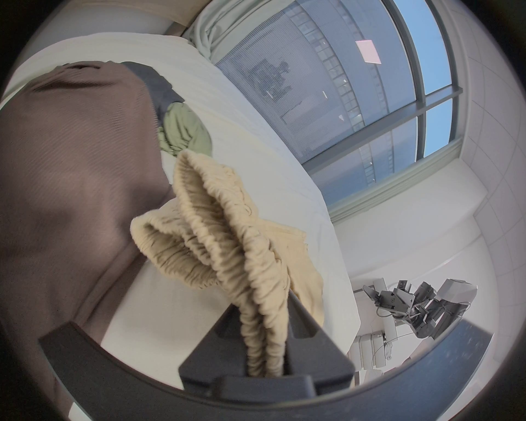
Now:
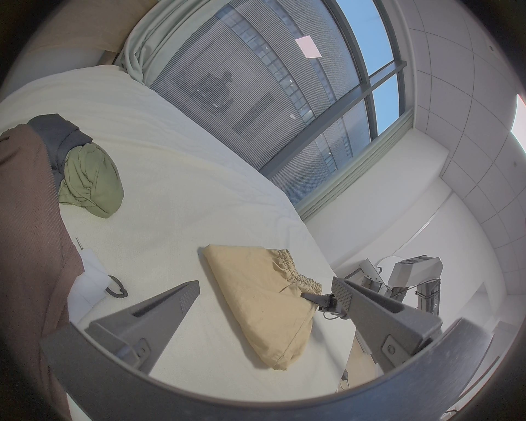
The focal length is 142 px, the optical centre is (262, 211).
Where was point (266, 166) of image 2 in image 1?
[309, 162]
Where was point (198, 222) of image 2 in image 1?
[259, 196]
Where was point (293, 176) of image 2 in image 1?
[332, 178]
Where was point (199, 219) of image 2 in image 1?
[260, 194]
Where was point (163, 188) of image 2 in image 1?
[235, 160]
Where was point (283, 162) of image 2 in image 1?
[325, 162]
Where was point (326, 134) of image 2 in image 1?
[373, 144]
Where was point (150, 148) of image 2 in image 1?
[224, 122]
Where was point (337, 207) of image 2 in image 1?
[367, 219]
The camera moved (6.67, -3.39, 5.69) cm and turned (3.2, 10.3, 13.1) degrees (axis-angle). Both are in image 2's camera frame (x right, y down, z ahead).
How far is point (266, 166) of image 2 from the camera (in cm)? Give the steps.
Match in image 1: (309, 162)
Lens distortion: small
Corrected for the turn = (309, 162) rotated by (-3.2, -10.3, -13.1) degrees = (271, 166)
Disparity in x = 271 - 266 = 5 px, too small to triangulate
Depth by eye ≈ 150.4 cm
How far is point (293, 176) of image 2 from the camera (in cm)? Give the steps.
Match in image 1: (332, 178)
Lens distortion: small
Corrected for the turn = (332, 178) rotated by (-3.2, -10.3, -13.1) degrees = (295, 177)
Disparity in x = 295 - 293 = 2 px, too small to triangulate
Depth by eye ≈ 166.8 cm
